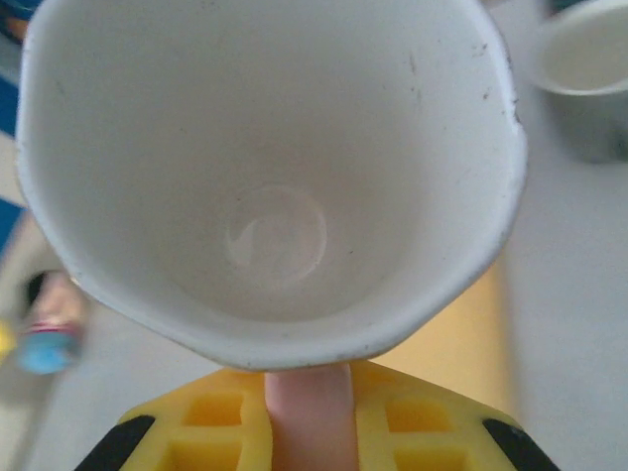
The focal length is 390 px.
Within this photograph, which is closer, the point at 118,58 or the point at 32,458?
the point at 118,58

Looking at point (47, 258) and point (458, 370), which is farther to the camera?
point (47, 258)

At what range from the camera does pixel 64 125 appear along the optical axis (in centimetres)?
6.5

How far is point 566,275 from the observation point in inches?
11.57

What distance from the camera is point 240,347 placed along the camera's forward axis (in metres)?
0.050

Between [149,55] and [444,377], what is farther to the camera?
[444,377]

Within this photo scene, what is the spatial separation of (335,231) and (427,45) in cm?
7.2

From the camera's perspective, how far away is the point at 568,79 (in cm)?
25.4

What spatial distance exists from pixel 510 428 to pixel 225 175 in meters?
0.101

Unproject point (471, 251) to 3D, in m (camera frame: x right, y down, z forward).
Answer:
(0.024, 0.002, 0.060)

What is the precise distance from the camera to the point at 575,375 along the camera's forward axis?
0.266m

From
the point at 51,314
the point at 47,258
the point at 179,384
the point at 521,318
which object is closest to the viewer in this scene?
the point at 521,318

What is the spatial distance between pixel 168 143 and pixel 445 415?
0.283 ft

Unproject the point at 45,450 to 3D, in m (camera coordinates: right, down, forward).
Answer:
(-0.407, 0.326, 0.582)

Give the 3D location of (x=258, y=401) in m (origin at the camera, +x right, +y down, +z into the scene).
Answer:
(-0.010, 0.029, 0.069)

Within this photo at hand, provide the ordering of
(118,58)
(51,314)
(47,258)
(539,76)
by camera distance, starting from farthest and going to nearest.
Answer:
(47,258)
(51,314)
(539,76)
(118,58)

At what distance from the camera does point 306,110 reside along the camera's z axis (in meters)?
0.111

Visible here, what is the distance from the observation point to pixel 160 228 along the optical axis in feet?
0.314

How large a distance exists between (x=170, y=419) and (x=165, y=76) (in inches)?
2.79

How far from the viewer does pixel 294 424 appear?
2.64 inches

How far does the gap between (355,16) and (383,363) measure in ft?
1.023

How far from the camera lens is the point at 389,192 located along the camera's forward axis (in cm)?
10.6

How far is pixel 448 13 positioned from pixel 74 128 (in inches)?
2.77
